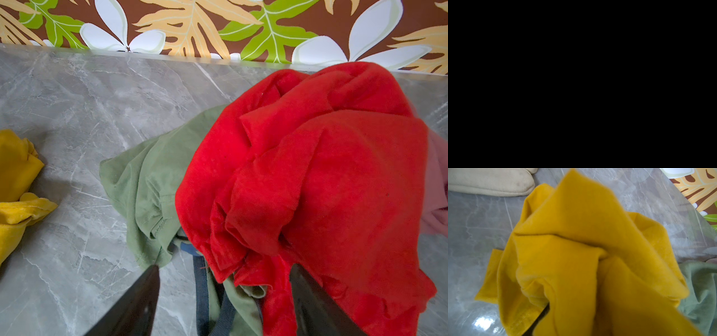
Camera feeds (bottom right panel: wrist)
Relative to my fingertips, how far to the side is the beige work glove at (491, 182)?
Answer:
Something like 4.4 in to the left.
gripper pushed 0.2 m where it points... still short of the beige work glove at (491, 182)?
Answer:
No.
